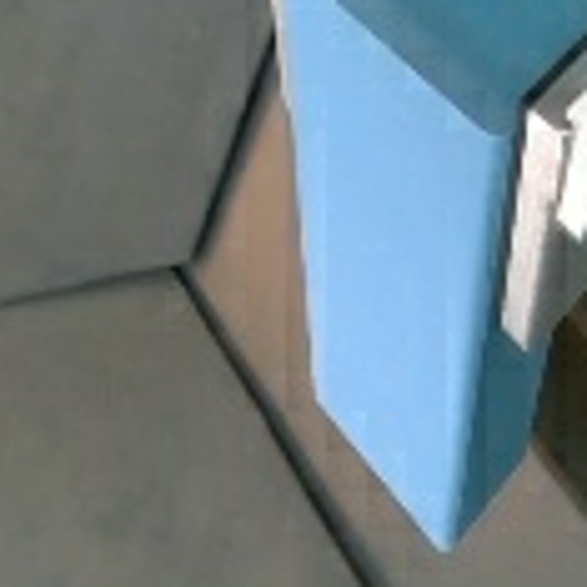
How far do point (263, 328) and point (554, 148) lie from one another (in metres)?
0.338

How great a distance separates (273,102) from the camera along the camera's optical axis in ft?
1.399

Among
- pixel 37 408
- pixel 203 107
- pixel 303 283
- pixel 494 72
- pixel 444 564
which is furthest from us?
pixel 37 408

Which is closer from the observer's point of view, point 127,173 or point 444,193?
point 444,193

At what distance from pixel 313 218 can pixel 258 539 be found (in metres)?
0.267

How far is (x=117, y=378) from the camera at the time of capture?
462 millimetres

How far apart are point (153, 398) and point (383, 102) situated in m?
0.345

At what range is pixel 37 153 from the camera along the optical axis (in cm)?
46.1

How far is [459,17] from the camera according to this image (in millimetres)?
122

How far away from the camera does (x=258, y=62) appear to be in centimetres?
42.3

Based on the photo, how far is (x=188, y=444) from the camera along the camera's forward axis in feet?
1.426

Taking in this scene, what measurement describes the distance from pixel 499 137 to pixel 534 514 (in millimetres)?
243

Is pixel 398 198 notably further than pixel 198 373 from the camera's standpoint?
No

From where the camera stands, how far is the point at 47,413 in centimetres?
46.3

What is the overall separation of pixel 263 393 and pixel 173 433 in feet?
0.170

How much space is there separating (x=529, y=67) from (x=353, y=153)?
0.035 metres

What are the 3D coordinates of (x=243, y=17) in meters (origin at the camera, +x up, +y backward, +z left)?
(0.107, -0.415, 0.025)

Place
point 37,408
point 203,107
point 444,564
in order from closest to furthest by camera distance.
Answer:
point 444,564
point 203,107
point 37,408

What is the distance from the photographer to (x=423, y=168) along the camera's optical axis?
0.409 feet

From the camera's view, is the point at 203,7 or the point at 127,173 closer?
the point at 203,7

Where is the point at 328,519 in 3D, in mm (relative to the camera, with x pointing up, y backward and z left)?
(-89, -408, -19)

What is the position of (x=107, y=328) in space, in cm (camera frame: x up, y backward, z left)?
(-1.6, -47.8, 10.8)

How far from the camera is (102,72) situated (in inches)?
17.21
